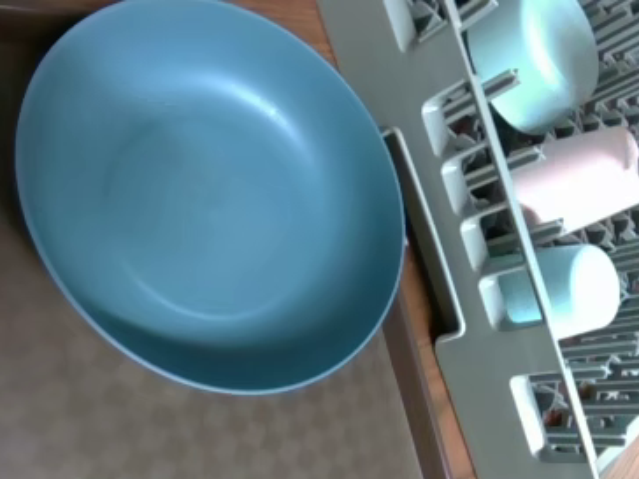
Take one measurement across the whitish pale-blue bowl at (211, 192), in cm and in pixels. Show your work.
Real span ≈ 19.8 cm
Edges: (57, 42), (363, 347)
Span in pixels = √((363 − 57)² + (347 − 42)²) = 432 px
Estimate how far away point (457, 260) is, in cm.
38.6
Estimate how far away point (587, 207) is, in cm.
40.8
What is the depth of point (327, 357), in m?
0.31
